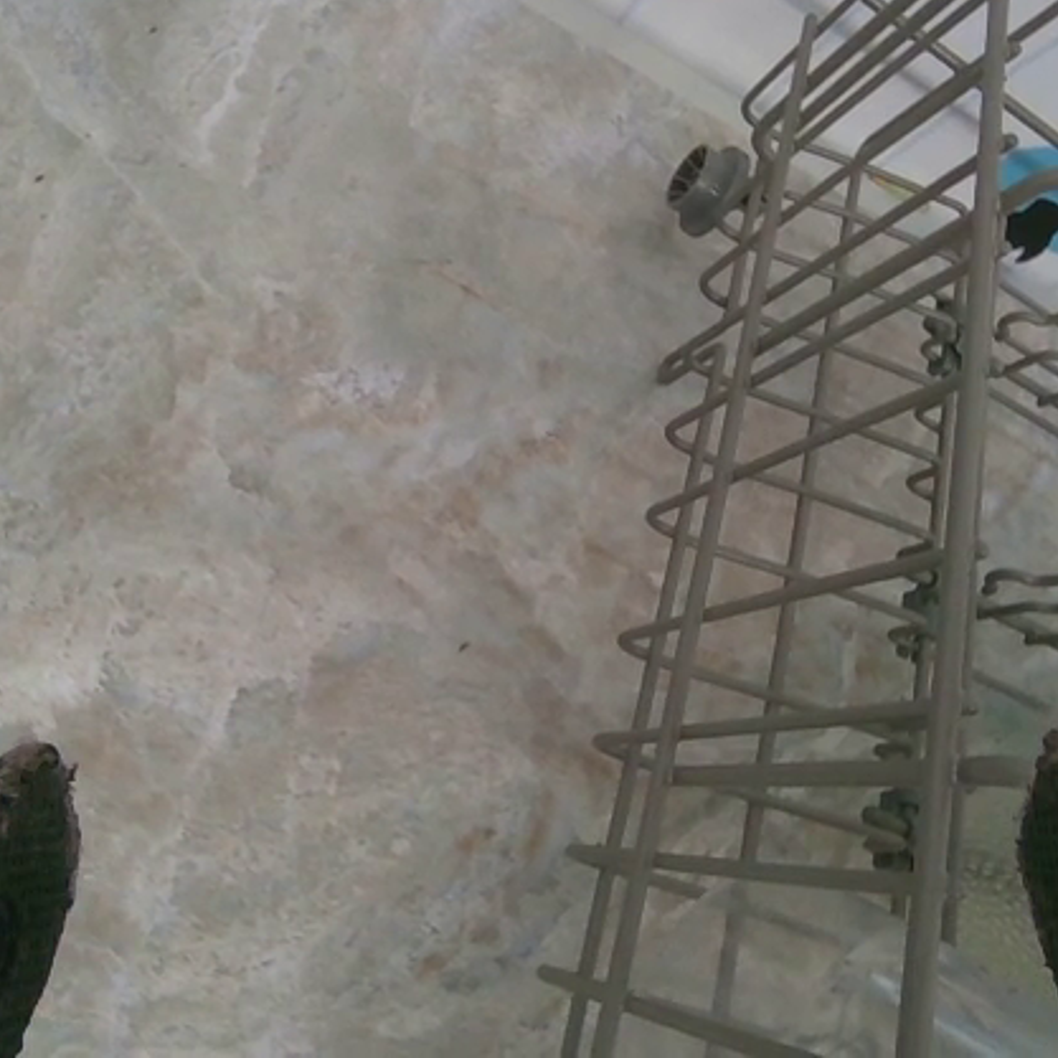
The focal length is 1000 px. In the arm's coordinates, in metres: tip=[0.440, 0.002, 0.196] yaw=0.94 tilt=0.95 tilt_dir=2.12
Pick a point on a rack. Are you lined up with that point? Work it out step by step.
Rack: at (876, 359)
Going straight down, the gripper lands at: (199, 824)
Error right in the picture ≈ 0.235 m
Error up in the picture ≈ 0.173 m
Picture right, in the arm's axes = (cos(yaw), sin(yaw)) = (cos(0.94), sin(0.94)) = (0.590, 0.808)
Picture up, in the arm's axes = (-sin(yaw), cos(yaw)) = (-0.808, 0.590)
Move = error right · picture right + error up · picture up = 0.235 · (0.590, 0.808) + 0.173 · (-0.808, 0.590) = (-0.001, 0.292) m
New position = tip + move = (0.440, 0.002) + (-0.001, 0.292) = (0.439, 0.294) m
Length of the move = √((-0.001)² + 0.292²) = 0.292 m
Lined up (within 0.02 m)? 0.292 ≥ 0.02, so no
